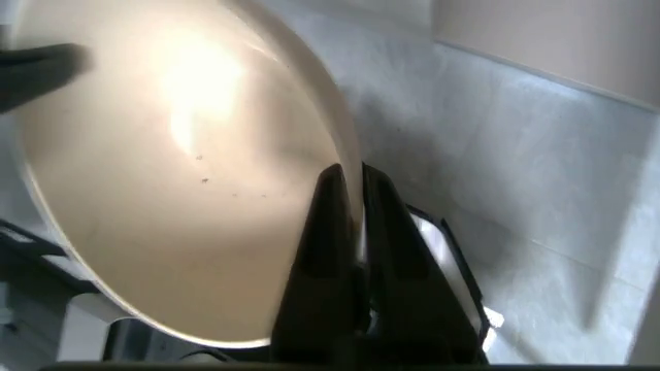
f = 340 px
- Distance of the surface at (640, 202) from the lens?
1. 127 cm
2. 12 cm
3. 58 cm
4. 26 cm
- 3
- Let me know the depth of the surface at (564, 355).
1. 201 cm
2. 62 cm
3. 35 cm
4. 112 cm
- 2
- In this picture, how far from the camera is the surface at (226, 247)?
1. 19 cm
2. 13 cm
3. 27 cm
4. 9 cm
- 1
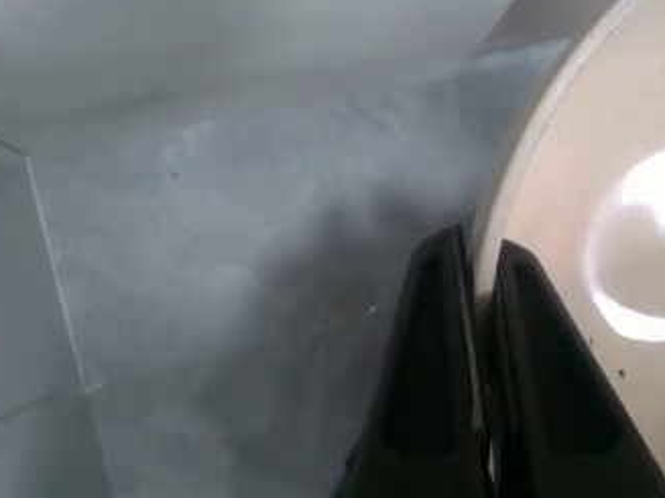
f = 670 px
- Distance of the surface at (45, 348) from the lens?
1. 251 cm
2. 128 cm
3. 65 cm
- 3
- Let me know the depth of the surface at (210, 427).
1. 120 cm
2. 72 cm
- 2
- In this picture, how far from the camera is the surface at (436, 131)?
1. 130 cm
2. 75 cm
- 2
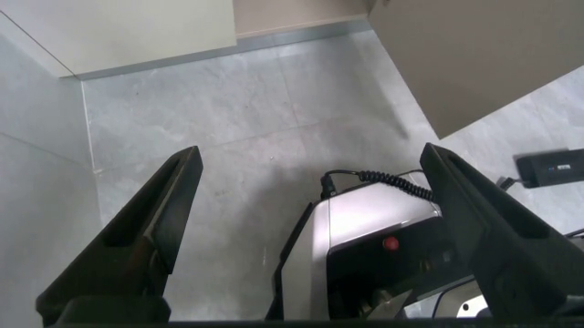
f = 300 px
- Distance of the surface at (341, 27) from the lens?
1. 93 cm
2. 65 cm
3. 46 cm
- 1
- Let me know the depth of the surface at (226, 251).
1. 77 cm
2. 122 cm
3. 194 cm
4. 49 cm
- 1
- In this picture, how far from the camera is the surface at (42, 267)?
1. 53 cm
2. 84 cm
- 1
